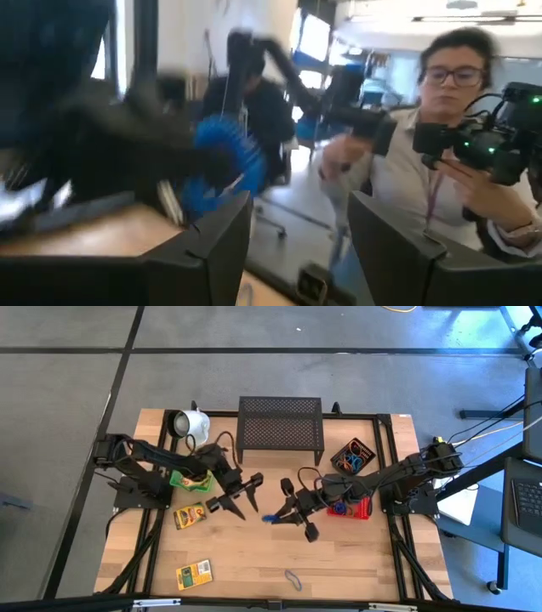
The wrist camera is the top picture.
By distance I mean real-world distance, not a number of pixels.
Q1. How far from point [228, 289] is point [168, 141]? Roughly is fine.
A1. 0.10 meters

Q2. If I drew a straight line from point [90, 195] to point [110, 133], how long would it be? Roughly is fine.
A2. 0.04 meters

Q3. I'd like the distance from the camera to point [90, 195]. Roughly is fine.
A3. 0.15 meters

